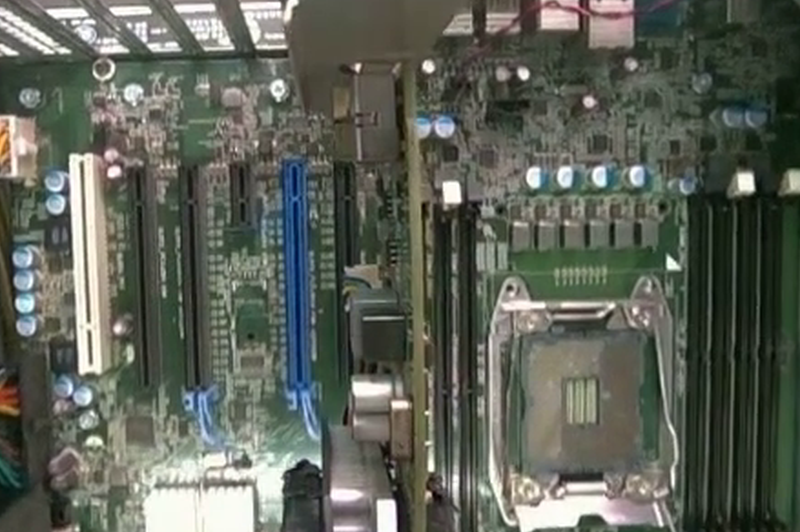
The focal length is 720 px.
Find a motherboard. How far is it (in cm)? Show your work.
Position in the image: (203, 232)
Edges: (17, 304), (793, 304)
Size in the image = 793 - 17 = 776 px
Physical size ≈ 31.6 cm
Distance = focal length × physical size / size in the image = 720 × 31.6 / 776 = 29.3 cm
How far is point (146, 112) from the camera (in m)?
0.287
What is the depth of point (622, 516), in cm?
28.8
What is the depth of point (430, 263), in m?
0.290
